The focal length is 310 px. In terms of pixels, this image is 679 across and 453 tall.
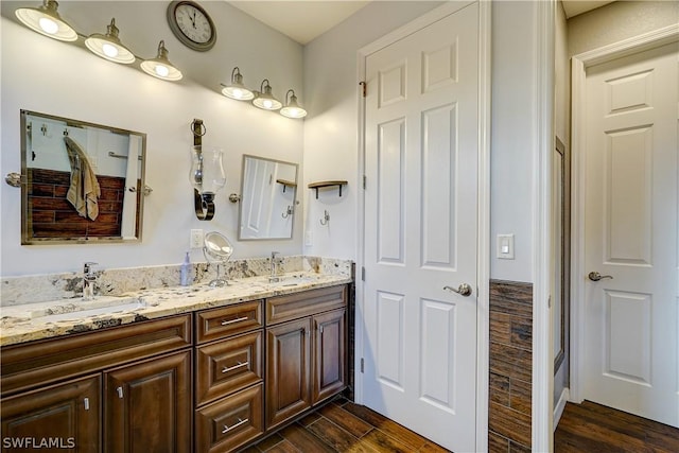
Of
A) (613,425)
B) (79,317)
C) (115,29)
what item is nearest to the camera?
(79,317)

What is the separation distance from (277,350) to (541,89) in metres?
1.95

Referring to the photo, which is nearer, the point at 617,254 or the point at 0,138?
the point at 0,138

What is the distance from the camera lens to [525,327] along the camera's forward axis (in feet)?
4.88

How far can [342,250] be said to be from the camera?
234 centimetres

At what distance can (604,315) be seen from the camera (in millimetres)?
2178

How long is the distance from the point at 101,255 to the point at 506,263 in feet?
7.01

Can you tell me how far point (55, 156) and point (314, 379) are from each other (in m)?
1.90

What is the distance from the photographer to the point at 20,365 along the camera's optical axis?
3.46ft

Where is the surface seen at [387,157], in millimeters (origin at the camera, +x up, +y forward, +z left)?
(463, 2057, -324)

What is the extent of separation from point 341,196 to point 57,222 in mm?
1651

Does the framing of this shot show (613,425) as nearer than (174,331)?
No

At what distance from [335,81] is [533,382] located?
7.63 feet

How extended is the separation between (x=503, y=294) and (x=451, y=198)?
573 millimetres

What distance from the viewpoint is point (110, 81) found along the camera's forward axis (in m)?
1.69

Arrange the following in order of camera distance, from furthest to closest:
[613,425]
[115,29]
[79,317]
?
[613,425] → [115,29] → [79,317]

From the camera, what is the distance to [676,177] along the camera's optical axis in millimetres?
1929

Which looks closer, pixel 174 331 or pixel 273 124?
pixel 174 331

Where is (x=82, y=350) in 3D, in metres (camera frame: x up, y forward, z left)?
(-0.48, 1.18, 0.99)

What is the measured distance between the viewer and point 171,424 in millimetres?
1393

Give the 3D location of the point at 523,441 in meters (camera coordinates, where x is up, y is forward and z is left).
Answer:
(-1.04, 1.49, -0.89)

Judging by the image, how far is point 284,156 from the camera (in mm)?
2537

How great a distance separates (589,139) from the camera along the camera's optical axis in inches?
87.7
